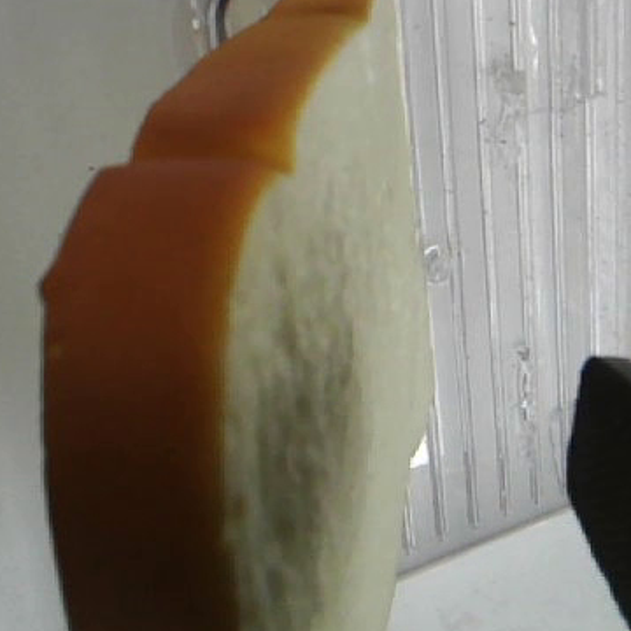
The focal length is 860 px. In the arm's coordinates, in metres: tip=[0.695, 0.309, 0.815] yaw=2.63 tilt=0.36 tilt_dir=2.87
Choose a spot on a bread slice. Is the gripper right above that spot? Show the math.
Bread slice: pixel (239, 347)
Going straight down, the gripper lands at: (264, 422)
Error right in the picture ≈ -0.015 m
Error up in the picture ≈ 0.026 m
Picture right, in the arm's axes = (cos(yaw), sin(yaw)) = (cos(2.63), sin(2.63)) = (-0.872, 0.490)
Picture up, in the arm's axes = (-sin(yaw), cos(yaw)) = (-0.490, -0.872)
Move = error right · picture right + error up · picture up = -0.015 · (-0.872, 0.490) + 0.026 · (-0.490, -0.872) = (0.000, -0.030) m
New position = tip + move = (0.695, 0.309) + (0.000, -0.030) = (0.695, 0.279) m
Distance to move = √(0.000² + (-0.030)²) = 0.030 m
Lined up (within 0.02 m)? 0.030 ≥ 0.02, so no
